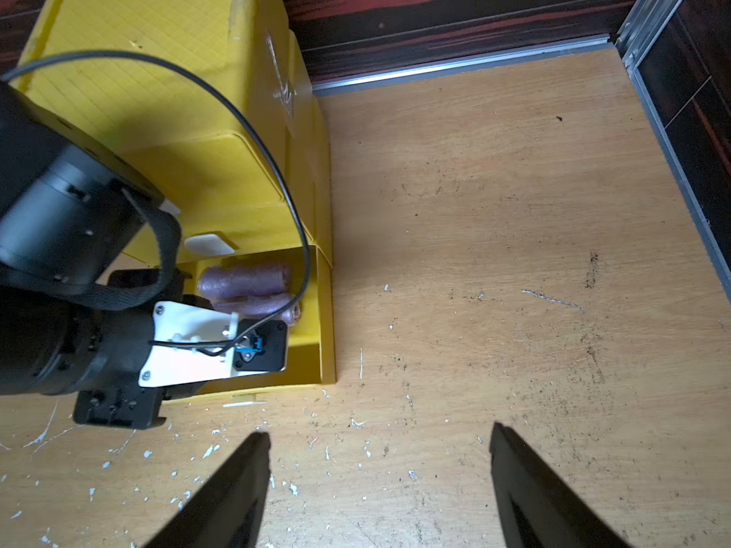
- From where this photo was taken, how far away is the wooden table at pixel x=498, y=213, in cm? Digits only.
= 38.3
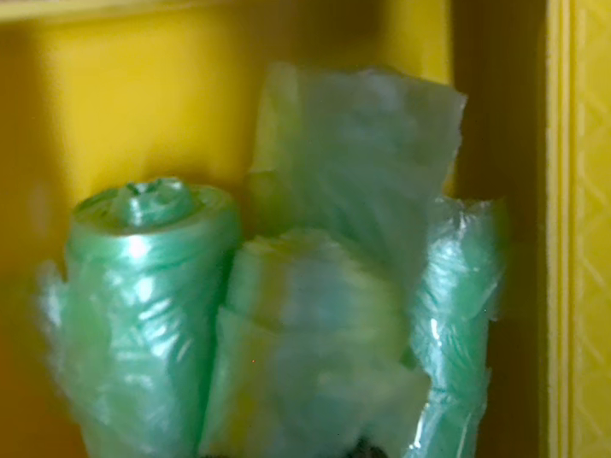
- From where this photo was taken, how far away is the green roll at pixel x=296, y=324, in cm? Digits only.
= 9.4
